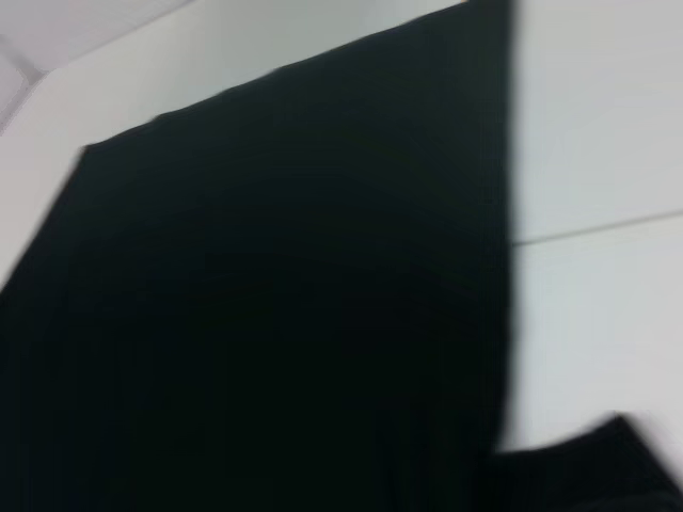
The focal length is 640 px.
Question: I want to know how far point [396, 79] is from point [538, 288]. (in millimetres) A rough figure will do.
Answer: Roughly 269 mm in a straight line.

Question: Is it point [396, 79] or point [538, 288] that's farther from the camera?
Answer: Point [396, 79] is the more distant one.

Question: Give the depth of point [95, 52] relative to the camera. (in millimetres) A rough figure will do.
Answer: Looks like 1056 mm.

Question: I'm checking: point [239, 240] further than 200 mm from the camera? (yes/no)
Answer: yes

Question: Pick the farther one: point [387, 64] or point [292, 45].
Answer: Point [292, 45] is farther.

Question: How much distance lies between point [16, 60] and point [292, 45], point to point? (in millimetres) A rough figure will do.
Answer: Approximately 592 mm.

